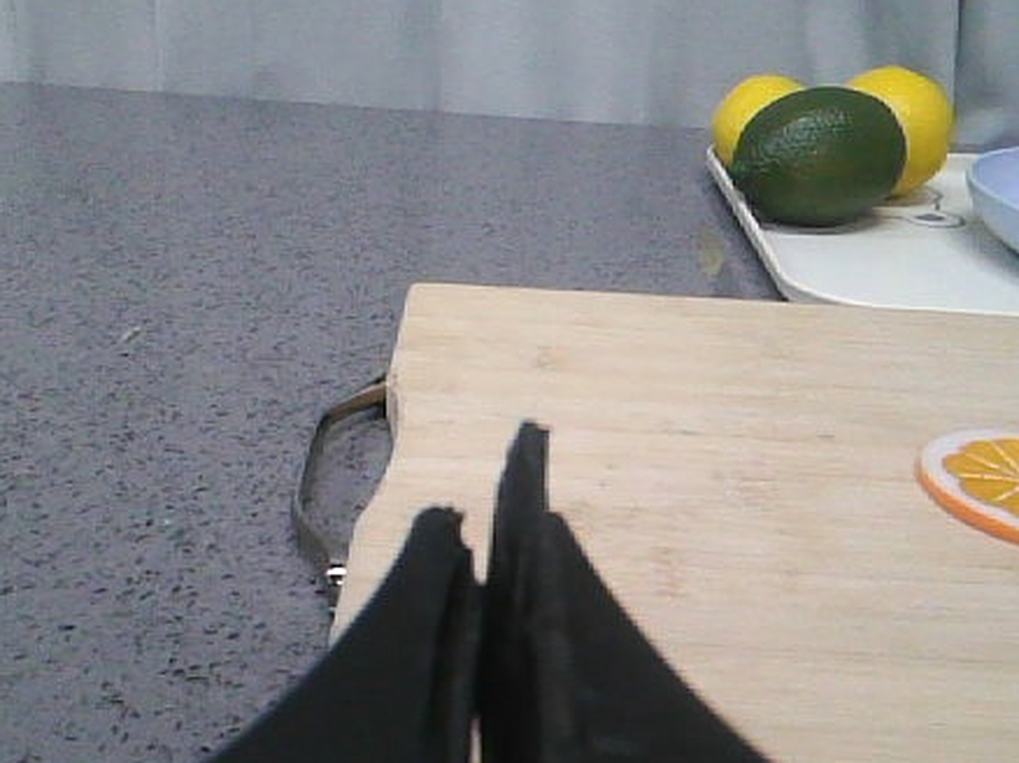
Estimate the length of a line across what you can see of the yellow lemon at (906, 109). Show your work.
Physical size ≈ 6.3 cm
Edges: (887, 65), (933, 172)
Size in pixels = sqrt((933 - 887)^2 + (172 - 65)^2) = 116 px
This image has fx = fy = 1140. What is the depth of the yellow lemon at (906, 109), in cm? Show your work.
Depth = focal length * physical size / size in pixels = 1140 * 6.3 / 116 = 61.9 cm
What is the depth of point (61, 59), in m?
0.745
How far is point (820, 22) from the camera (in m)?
0.742
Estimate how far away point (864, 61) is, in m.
0.753
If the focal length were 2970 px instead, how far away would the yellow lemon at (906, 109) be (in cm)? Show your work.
Depth = focal length * physical size / size in pixels = 2970 * 6.3 / 116 = 161.3 cm
